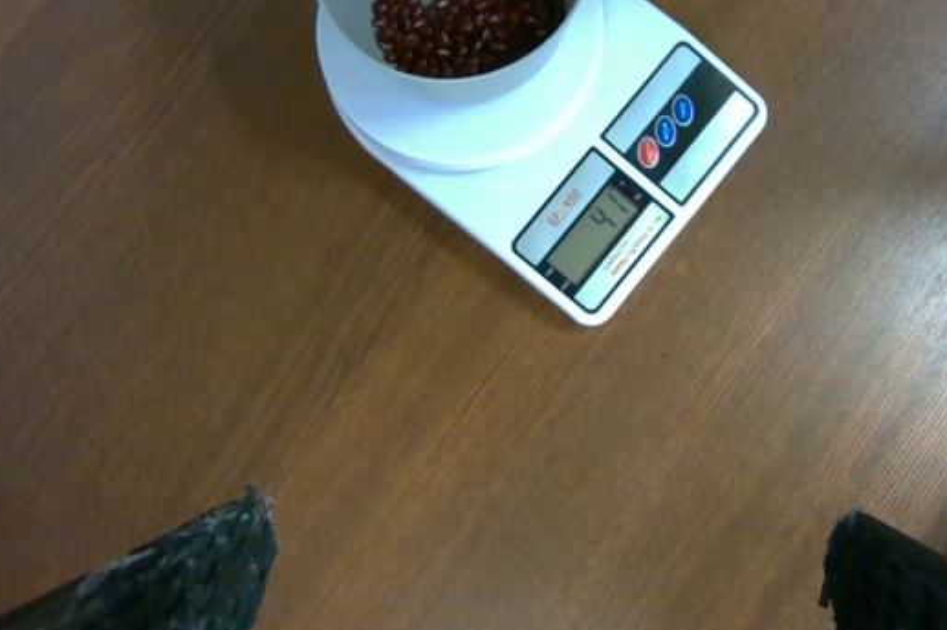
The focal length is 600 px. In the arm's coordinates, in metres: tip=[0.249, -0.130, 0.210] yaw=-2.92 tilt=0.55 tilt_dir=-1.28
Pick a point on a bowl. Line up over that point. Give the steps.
Bowl: at (475, 88)
Going straight down, the gripper lands at: (575, 432)
Gap right in the picture: about -0.043 m
Gap up in the picture: about 0.151 m
Picture right, in the arm's axes = (cos(yaw), sin(yaw)) = (cos(-2.92), sin(-2.92)) = (-0.976, -0.220)
Picture up, in the arm's axes = (-sin(yaw), cos(yaw)) = (0.220, -0.976)
Move = gap right * picture right + gap up * picture up = -0.043 * (-0.976, -0.220) + 0.151 * (0.220, -0.976) = (0.075, -0.138) m
New position = tip + move = (0.249, -0.130) + (0.075, -0.138) = (0.324, -0.268) m
Distance to move = sqrt(0.075^2 + (-0.138)^2) = 0.157 m
Lined up to begin with (within 0.02 m)? 0.157 >= 0.02, so no
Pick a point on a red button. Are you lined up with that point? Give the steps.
Red button: at (651, 152)
Going straight down, the gripper lands at: (575, 432)
Gap right in the picture: about 0.039 m
Gap up in the picture: about 0.145 m
Picture right, in the arm's axes = (cos(yaw), sin(yaw)) = (cos(-2.92), sin(-2.92)) = (-0.976, -0.220)
Picture up, in the arm's axes = (-sin(yaw), cos(yaw)) = (0.220, -0.976)
Move = gap right * picture right + gap up * picture up = 0.039 * (-0.976, -0.220) + 0.145 * (0.220, -0.976) = (-0.006, -0.150) m
New position = tip + move = (0.249, -0.130) + (-0.006, -0.150) = (0.243, -0.280) m
Distance to move = sqrt((-0.006)^2 + (-0.150)^2) = 0.150 m
Lined up (within 0.02 m)? 0.150 >= 0.02, so no
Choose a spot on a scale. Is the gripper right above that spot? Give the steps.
Scale: at (572, 165)
Going straight down, the gripper lands at: (575, 432)
Gap right in the picture: about -0.002 m
Gap up in the picture: about 0.137 m
Picture right, in the arm's axes = (cos(yaw), sin(yaw)) = (cos(-2.92), sin(-2.92)) = (-0.976, -0.220)
Picture up, in the arm's axes = (-sin(yaw), cos(yaw)) = (0.220, -0.976)
Move = gap right * picture right + gap up * picture up = -0.002 * (-0.976, -0.220) + 0.137 * (0.220, -0.976) = (0.032, -0.133) m
New position = tip + move = (0.249, -0.130) + (0.032, -0.133) = (0.281, -0.263) m
Distance to move = sqrt(0.032^2 + (-0.133)^2) = 0.137 m
Lined up (within 0.02 m)? 0.137 >= 0.02, so no
